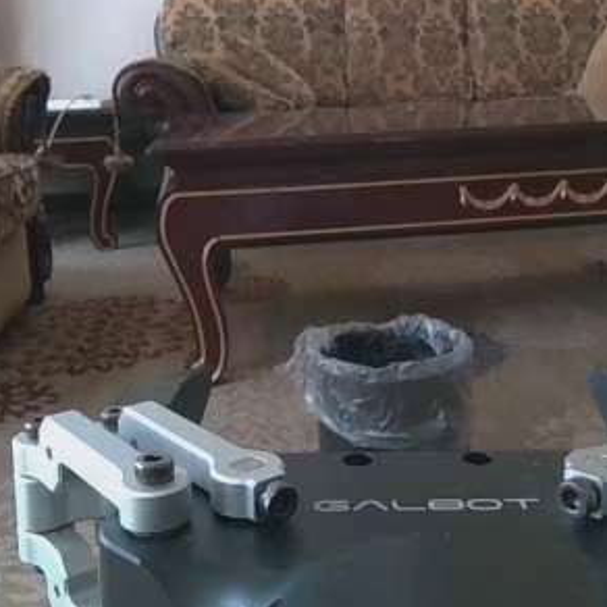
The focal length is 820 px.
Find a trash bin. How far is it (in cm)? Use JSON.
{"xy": [383, 385], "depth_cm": 105.3}
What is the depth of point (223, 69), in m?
2.92
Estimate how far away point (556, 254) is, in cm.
268.5
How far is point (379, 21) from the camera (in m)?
3.47
